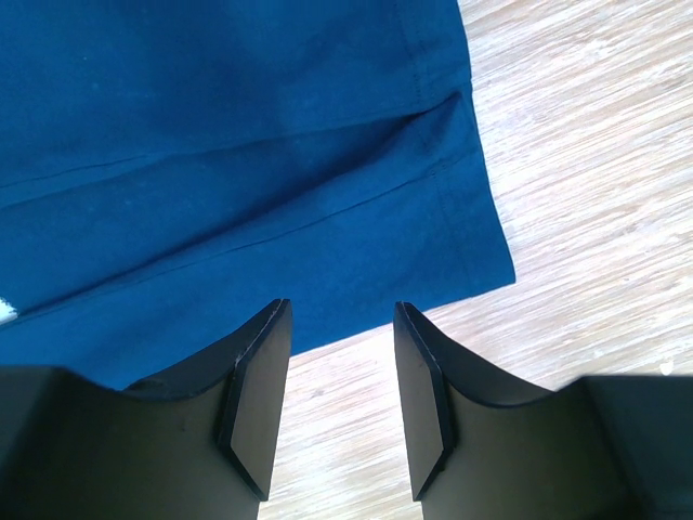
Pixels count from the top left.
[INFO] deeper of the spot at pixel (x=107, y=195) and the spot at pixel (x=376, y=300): the spot at pixel (x=376, y=300)
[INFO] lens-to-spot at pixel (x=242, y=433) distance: 0.083 m
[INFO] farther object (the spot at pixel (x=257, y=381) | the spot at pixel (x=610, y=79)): the spot at pixel (x=610, y=79)
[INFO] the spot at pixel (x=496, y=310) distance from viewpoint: 0.259 m
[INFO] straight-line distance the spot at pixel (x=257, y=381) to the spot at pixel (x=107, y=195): 0.160 m
